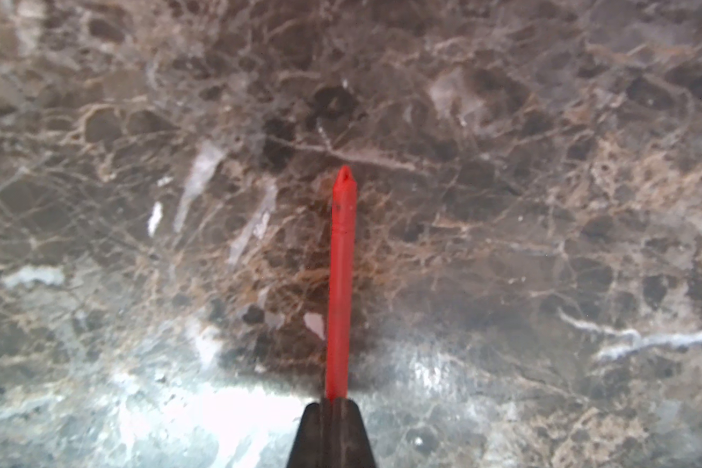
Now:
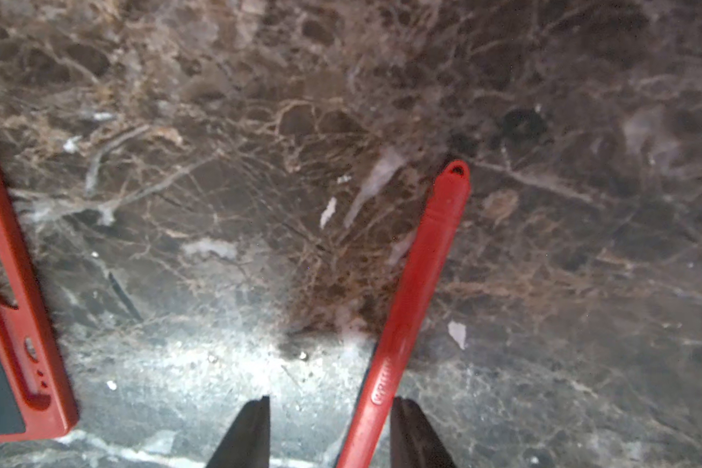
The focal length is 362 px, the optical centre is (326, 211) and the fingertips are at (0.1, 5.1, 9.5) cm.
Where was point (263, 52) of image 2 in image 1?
[51, 57]
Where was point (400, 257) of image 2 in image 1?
[240, 254]
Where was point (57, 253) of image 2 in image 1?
out of view
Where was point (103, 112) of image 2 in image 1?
out of view
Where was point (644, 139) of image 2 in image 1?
[451, 102]
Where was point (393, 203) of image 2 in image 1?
[222, 199]
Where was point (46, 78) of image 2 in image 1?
out of view
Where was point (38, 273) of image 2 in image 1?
out of view
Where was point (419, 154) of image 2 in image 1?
[237, 144]
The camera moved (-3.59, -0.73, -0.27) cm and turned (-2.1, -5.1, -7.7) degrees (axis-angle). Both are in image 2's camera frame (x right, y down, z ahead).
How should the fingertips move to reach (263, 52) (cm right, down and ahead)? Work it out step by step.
Same point in image 1: (51, 57)
Lens distortion: small
Without the rotation = (51, 57) rotated by (2.1, 5.1, 7.7) degrees = (117, 18)
Parallax in x = 117 - 263 = -146 px
Pixels from centre = 117 - 326 = -209 px
Depth = (focal length × move right - pixels from centre × move ahead) / parallax = (362 × (-3.59) - (-209) × (-0.27)) / (-146) = (-1299.58 - 56.43) / (-146) = -1356.01 / (-146) = 9.3 cm
Right of the camera ≈ -1.6 cm
Down from the camera ≈ -3.8 cm
From the fingertips = (right, down, depth) - fingertips = (-1.6, -3.8, 9.3) - (0.1, 5.1, 9.5) = (-1.7, -8.9, -0.2) cm
Would closing now pinch that exact spot? no
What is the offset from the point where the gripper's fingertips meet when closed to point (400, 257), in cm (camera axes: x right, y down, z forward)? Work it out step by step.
Same point in image 1: (240, 254)
Lens distortion: small
Without the rotation = (240, 254) rotated by (2.1, 5.1, 7.7) degrees = (270, 230)
Parallax in x = 270 - 400 = -130 px
Pixels from centre = 270 - 326 = -56 px
Depth = (focal length × move right - pixels from centre × move ahead) / parallax = (362 × (-3.59) - (-56) × (-0.27)) / (-130) = (-1299.58 - 15.12) / (-130) = -1314.7 / (-130) = 10.1 cm
Right of the camera = (x - centre x) × depth / focal length = (400 - 326) × 10.1 / 362 = 2.1 cm
Down from the camera = (y - centre y) × depth / focal length = (257 - 211) × 10.1 / 362 = 1.3 cm
From the fingertips = (right, down, depth) - fingertips = (2.1, 1.3, 10.1) - (0.1, 5.1, 9.5) = (2.0, -3.8, 0.6) cm
Would closing now pinch that exact spot? no
